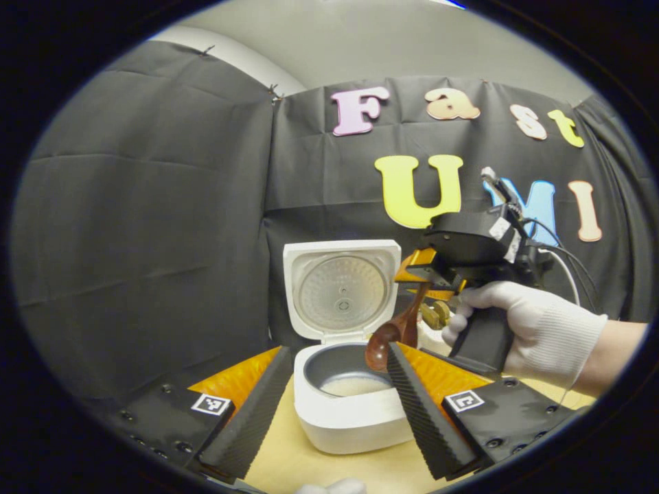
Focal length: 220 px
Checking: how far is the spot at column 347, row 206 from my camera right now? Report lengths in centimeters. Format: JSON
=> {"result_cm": 89.3}
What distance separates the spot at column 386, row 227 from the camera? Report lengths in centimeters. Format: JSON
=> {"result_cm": 84.4}
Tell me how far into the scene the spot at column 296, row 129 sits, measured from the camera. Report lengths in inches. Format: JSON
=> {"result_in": 38.5}
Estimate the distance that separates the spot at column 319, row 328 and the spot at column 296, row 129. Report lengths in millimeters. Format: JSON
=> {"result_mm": 1047}
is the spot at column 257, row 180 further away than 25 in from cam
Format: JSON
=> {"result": true}
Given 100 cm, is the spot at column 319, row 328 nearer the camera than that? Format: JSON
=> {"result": true}
